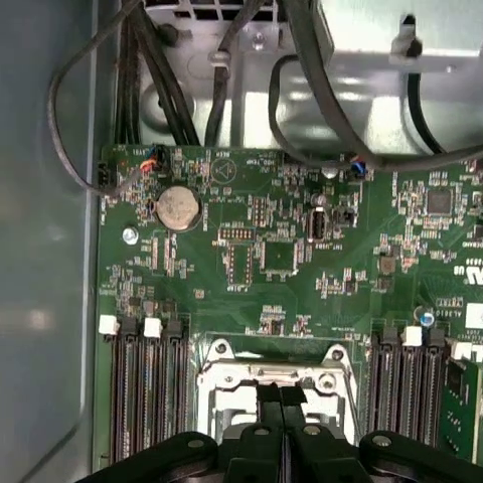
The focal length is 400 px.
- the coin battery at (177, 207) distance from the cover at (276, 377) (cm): 9.1
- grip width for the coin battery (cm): 2.1
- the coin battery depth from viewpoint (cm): 18.5
